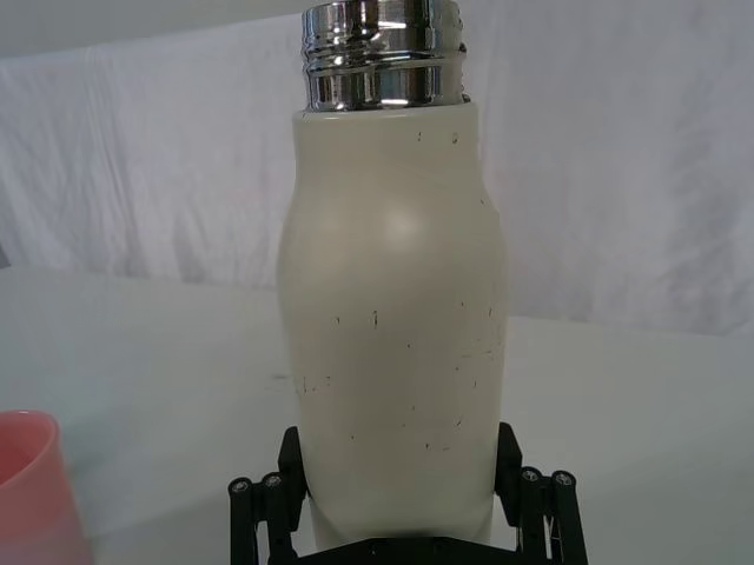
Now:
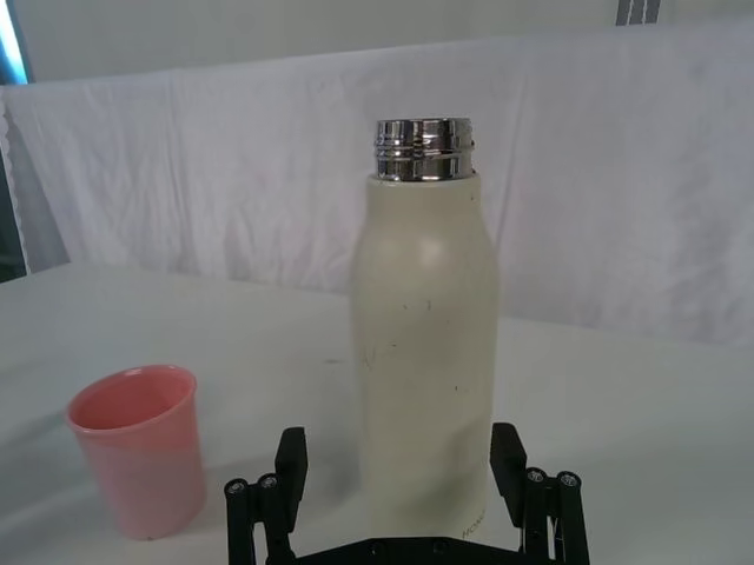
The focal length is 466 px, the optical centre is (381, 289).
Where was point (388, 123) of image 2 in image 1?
moved
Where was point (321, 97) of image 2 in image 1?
[266, 69]
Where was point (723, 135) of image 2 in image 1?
[727, 95]
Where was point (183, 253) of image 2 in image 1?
[129, 252]
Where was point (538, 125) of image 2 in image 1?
[513, 91]
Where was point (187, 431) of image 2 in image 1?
[44, 501]
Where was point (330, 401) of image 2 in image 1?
[271, 428]
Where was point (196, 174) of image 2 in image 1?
[136, 164]
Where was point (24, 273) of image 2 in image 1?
out of view
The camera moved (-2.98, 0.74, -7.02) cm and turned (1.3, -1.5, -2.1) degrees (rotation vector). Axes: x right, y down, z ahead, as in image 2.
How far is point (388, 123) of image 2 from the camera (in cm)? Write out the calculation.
Same point in image 1: it moved, so can't triangulate
Depth by eye ≈ 15.2 cm
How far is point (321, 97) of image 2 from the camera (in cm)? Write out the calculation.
Same point in image 1: (266, 69)
Lens distortion: small
Without the rotation = (266, 69) rotated by (-1.3, 1.5, 2.1) degrees = (288, 79)
Parallax in x = 288 − 321 = -33 px
Pixels from centre = 288 − 381 = -93 px
Depth = (focal length × move right − pixels from centre × move ahead) ÷ parallax = (466 × (-2.98) − (-93) × (-7.02)) ÷ (-33) = (-1388.68 − 652.86) ÷ (-33) = -2041.54 ÷ (-33) = 61.9 cm
